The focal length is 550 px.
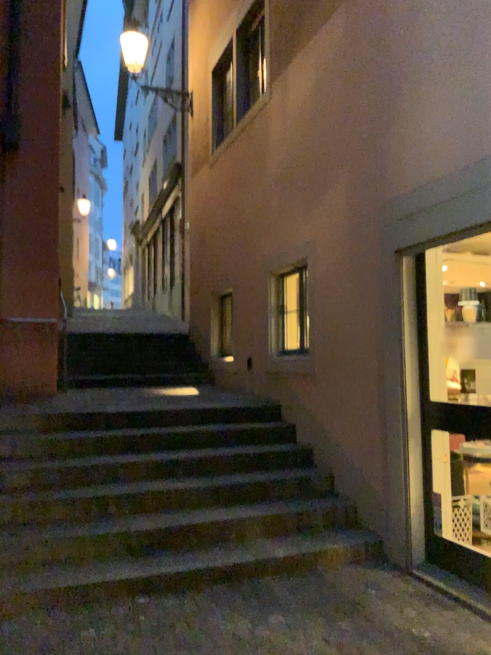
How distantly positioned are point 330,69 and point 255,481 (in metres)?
3.58

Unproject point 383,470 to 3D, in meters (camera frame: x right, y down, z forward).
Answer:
(0.99, 1.07, 3.89)

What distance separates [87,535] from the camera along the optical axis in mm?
3566

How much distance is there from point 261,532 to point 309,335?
182 cm

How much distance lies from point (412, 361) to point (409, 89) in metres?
1.84

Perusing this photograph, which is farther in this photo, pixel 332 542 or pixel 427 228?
pixel 332 542

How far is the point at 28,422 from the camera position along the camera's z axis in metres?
4.71

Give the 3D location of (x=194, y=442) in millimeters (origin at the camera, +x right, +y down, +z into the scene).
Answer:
(-446, 1087, 4863)

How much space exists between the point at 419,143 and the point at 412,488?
7.58ft

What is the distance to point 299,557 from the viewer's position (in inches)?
145

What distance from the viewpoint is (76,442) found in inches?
180

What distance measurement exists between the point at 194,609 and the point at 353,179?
3.25m

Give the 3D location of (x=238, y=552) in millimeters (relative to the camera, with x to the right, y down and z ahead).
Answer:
(-44, 1544, 3637)

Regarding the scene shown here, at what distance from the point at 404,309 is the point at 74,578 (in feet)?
8.90

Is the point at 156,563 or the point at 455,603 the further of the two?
the point at 156,563

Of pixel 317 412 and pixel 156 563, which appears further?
pixel 317 412

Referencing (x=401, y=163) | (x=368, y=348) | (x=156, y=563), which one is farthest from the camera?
(x=368, y=348)

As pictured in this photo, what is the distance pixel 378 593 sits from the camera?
3271 millimetres

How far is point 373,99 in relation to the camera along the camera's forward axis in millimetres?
4133

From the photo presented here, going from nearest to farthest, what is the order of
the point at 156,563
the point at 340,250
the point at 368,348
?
the point at 156,563, the point at 368,348, the point at 340,250

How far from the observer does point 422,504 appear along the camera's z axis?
12.4 ft

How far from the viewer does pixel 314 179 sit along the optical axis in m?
4.95

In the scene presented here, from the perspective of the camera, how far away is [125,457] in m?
4.49
